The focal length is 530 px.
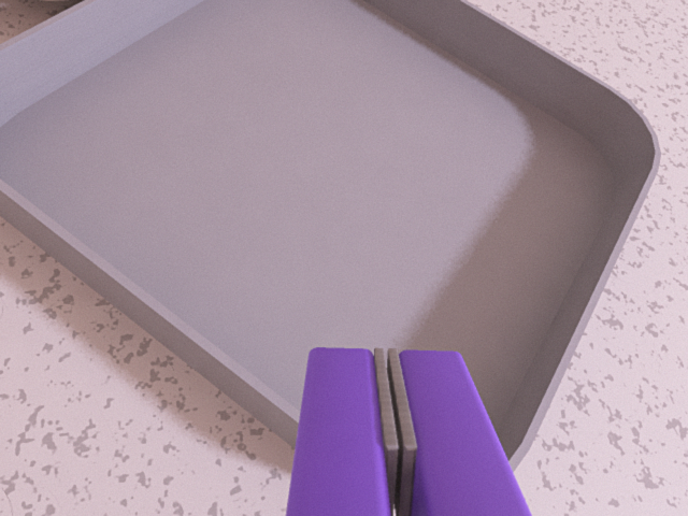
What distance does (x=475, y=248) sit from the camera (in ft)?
0.785

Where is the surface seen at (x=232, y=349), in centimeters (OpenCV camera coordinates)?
(-4.1, 3.4, 19.6)

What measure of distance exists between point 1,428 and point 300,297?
0.358ft

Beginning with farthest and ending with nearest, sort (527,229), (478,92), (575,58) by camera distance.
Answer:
(575,58)
(478,92)
(527,229)

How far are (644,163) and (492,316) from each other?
11.1 centimetres

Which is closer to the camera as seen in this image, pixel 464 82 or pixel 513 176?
pixel 513 176

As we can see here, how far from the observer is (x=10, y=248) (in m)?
0.202

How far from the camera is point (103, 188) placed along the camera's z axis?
21.9 cm

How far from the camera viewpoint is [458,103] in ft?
0.933

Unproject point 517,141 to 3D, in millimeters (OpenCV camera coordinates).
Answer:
(91, -61, 279)

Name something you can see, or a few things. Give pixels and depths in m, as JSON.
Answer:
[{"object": "tray", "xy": [326, 186], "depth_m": 0.241}]

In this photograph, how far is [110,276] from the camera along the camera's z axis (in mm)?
170

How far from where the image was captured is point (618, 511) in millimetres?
197

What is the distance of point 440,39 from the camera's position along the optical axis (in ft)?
0.987

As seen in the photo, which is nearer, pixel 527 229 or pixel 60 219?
pixel 60 219

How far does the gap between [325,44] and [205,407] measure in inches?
7.87

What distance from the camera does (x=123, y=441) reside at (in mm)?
177

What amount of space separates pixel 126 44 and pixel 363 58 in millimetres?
121
